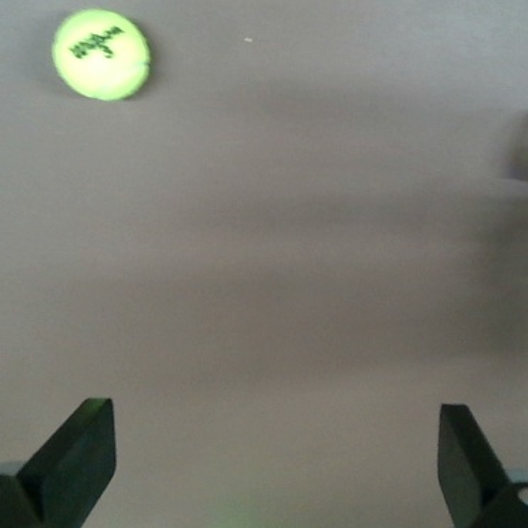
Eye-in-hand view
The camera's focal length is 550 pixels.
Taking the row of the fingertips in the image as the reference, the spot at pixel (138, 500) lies below it.
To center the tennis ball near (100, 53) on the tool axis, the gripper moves 0.146 meters to the left and 0.168 meters up.
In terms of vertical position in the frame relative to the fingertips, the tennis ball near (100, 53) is further up.
